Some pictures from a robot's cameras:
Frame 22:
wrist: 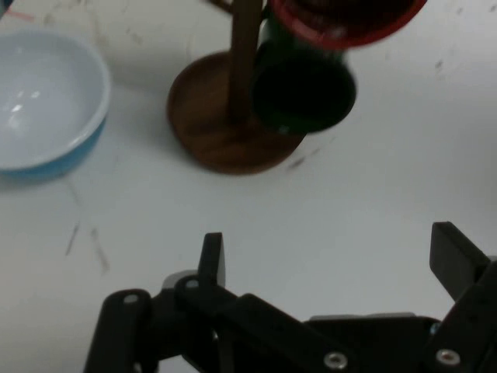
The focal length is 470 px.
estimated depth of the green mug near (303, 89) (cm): 40.8
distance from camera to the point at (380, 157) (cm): 48.0
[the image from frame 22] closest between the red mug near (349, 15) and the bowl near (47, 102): red mug
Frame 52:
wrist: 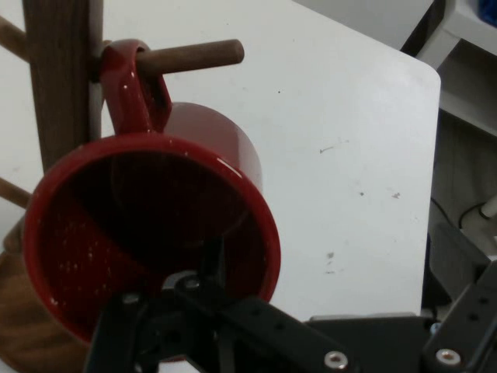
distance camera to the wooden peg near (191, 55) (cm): 17.7
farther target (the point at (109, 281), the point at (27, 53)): point at (109, 281)
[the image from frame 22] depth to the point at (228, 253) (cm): 41.5
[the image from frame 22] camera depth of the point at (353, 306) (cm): 40.8
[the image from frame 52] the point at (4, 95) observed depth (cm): 47.9
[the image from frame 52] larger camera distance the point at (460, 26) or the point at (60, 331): point at (460, 26)
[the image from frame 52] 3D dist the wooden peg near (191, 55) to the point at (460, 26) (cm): 105.4
